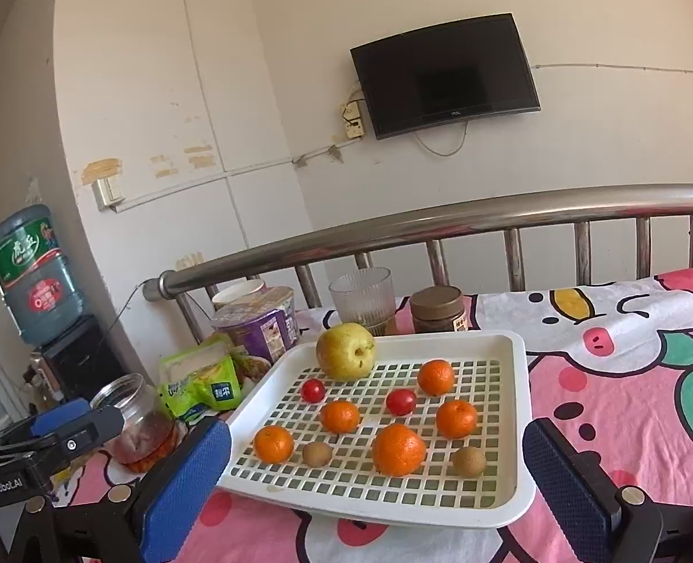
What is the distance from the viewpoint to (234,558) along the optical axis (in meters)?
0.219

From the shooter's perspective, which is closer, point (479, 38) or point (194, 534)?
point (194, 534)

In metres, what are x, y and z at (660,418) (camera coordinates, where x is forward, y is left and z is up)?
(0.208, -0.290, -0.119)

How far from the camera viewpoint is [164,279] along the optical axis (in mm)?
888

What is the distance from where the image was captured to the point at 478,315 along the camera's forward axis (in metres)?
0.499

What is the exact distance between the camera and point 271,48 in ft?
5.087

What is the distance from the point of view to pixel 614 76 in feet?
3.359

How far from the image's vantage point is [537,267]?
1.493 meters

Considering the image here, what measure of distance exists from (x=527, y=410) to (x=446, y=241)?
1427 millimetres

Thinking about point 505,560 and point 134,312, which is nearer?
point 505,560

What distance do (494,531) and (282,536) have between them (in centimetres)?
17.4

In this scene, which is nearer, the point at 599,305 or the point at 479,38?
the point at 599,305

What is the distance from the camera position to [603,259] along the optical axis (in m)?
1.351

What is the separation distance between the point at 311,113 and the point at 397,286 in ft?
3.310

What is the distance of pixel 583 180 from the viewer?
1276 mm

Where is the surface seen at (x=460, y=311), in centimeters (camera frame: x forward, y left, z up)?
(43.0, -14.5, -3.6)

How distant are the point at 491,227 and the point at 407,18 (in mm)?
1351
